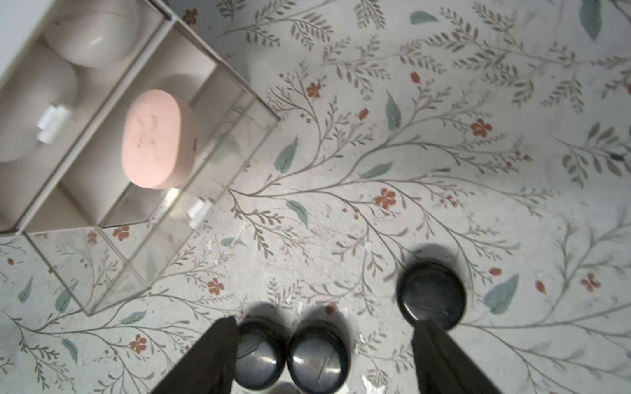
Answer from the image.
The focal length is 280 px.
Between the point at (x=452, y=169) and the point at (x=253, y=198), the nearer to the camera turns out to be the point at (x=452, y=169).
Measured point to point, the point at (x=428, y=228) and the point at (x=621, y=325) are 0.143 m apart.
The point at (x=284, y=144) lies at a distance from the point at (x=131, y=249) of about 0.171 m.
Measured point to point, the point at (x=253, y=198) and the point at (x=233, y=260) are 0.053 m apart.
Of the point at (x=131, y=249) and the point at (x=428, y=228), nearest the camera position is the point at (x=428, y=228).
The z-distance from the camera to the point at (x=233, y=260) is 0.251 m.
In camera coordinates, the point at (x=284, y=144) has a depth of 0.242 m.
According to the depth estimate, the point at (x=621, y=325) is 0.192 m from the camera.
